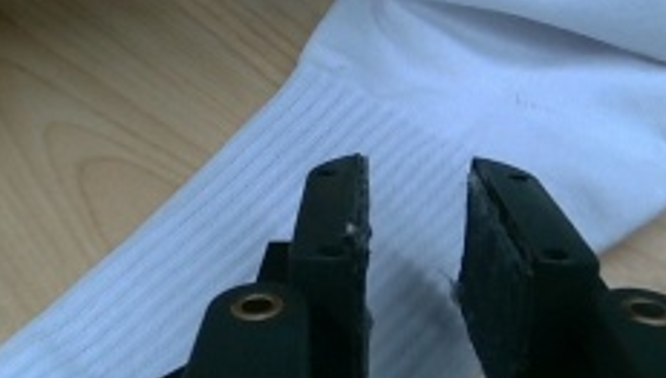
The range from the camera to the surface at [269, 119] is 5.9 in.
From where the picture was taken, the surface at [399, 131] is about 5.6 in away.
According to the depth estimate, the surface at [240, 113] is 6.0 in from the camera.
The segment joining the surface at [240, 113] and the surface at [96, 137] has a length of 1.3 in.
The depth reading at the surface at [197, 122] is 5.9 in.
